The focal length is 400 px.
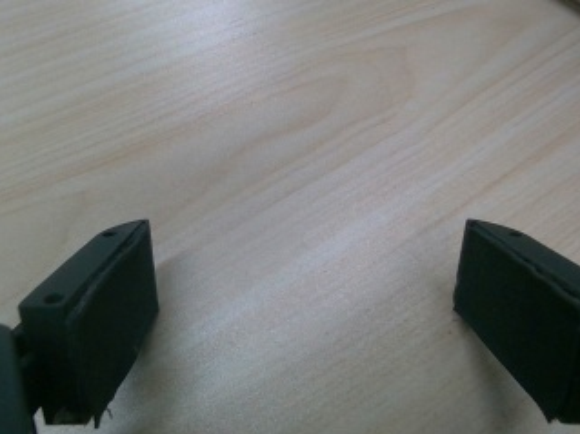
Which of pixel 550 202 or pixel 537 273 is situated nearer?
pixel 537 273

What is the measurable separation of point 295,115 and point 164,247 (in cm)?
6.3

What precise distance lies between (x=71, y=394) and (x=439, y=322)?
85 millimetres

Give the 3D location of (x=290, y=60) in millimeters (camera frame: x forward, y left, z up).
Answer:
(148, 0, 59)

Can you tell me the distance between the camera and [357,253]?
0.365 feet

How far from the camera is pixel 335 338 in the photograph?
0.100 metres

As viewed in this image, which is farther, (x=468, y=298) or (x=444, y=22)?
(x=444, y=22)

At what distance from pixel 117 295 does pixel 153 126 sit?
0.076m

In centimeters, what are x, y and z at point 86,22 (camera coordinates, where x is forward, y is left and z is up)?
(15.4, 8.2, 7.9)

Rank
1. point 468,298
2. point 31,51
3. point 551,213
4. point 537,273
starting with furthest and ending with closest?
point 31,51 > point 551,213 > point 468,298 > point 537,273

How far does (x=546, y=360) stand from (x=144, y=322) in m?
0.076

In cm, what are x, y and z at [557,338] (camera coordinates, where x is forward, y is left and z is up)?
(6.6, -4.3, -2.0)

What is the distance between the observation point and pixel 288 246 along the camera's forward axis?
0.365ft

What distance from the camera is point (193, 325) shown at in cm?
9.9

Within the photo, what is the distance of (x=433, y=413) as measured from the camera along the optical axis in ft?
0.305

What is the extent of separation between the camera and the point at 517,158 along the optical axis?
0.428ft

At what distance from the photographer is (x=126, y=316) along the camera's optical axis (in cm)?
7.3

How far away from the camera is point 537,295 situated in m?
0.070

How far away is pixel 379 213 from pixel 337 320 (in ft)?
0.114

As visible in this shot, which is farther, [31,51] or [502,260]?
[31,51]

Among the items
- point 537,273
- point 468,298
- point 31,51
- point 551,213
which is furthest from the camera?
point 31,51

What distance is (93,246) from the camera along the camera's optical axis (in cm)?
7.4
